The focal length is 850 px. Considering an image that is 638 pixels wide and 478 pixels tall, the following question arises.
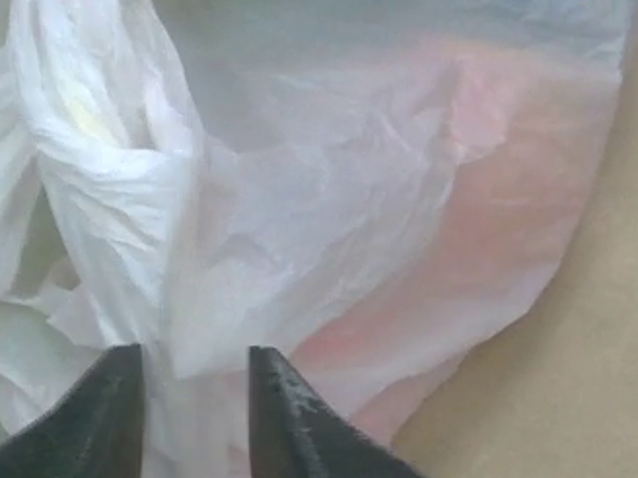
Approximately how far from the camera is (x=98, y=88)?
0.526ft

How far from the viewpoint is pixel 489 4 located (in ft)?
0.774

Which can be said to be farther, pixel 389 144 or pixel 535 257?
pixel 535 257

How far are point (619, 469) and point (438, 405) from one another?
0.182 ft

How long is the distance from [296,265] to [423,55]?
0.074 metres

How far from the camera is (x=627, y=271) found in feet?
0.944

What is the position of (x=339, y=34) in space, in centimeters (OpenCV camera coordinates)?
(0.4, -5.2, 21.4)

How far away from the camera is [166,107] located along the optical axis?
0.162 meters

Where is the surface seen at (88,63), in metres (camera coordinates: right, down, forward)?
(-0.046, -0.035, 0.161)

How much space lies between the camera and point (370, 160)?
20.1cm

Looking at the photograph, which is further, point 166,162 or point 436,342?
point 436,342

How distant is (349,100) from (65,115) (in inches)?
2.97

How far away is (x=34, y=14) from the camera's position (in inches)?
6.53

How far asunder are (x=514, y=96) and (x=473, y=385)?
9.7 centimetres

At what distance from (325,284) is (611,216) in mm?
142

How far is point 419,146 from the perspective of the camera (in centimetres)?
21.0

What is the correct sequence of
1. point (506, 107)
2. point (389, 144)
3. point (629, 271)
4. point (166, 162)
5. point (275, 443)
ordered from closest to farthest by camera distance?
1. point (275, 443)
2. point (166, 162)
3. point (389, 144)
4. point (506, 107)
5. point (629, 271)

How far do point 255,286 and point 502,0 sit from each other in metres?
0.115

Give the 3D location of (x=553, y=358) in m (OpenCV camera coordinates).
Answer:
(0.073, 0.038, 0.282)

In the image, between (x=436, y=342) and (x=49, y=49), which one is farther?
(x=436, y=342)

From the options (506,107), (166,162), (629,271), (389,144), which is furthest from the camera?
(629,271)

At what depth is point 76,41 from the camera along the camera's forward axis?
0.532 ft

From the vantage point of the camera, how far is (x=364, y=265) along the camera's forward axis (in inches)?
7.81
